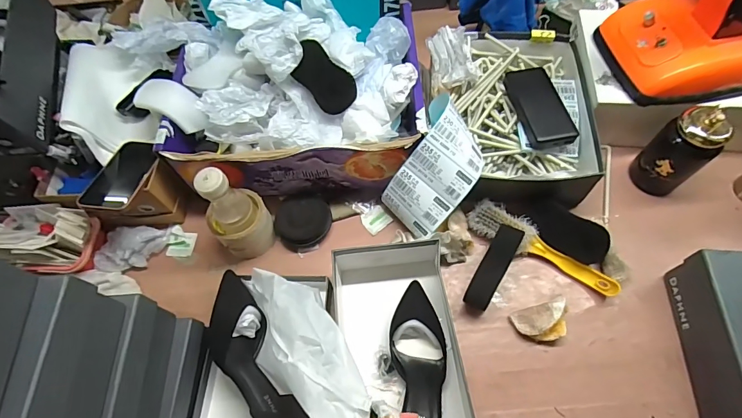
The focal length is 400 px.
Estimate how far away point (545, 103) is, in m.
0.666
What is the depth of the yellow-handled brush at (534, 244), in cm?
62.1
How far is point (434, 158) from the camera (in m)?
0.590
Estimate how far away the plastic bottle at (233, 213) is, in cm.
60.0
